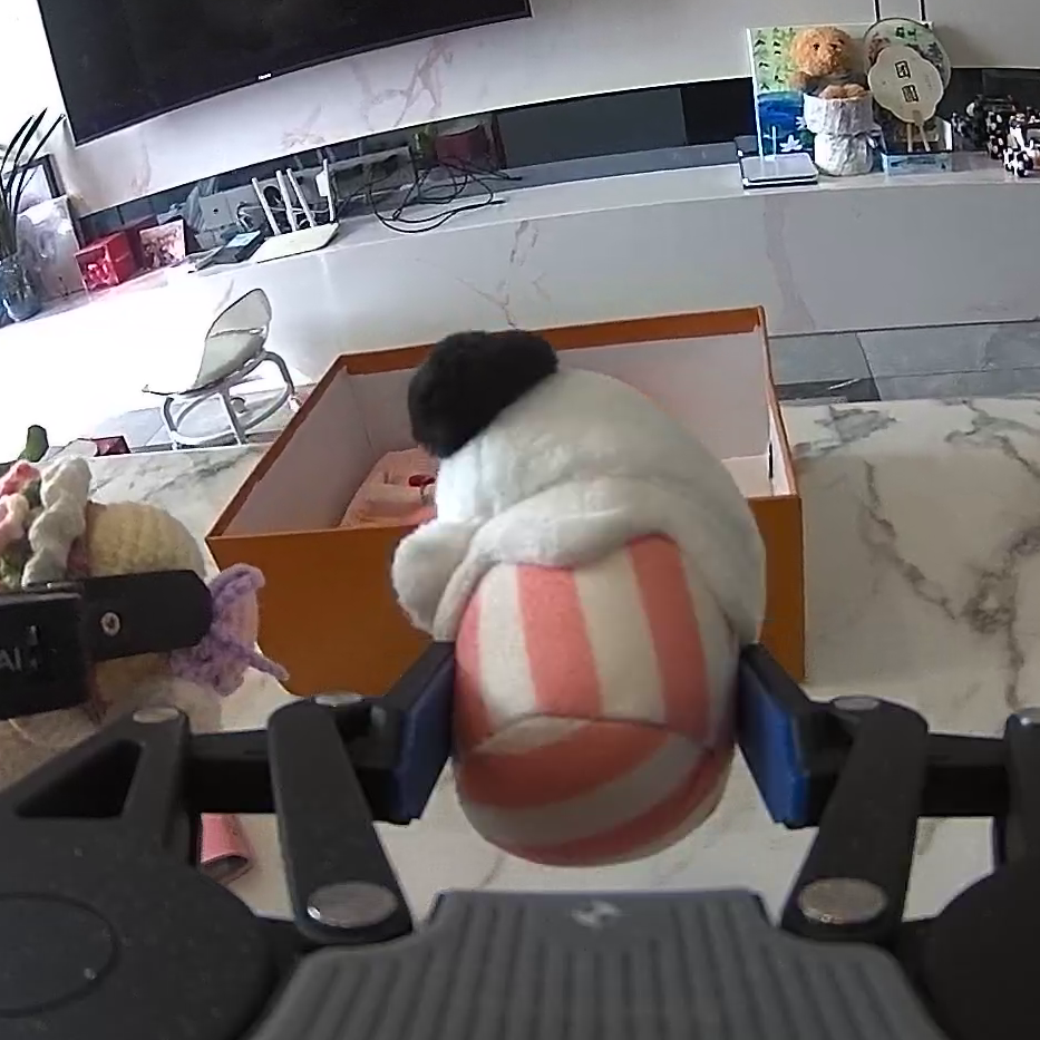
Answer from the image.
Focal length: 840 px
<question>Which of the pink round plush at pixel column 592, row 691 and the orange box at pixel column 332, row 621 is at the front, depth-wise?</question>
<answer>The pink round plush</answer>
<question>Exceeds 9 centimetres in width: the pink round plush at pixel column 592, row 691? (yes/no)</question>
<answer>No</answer>
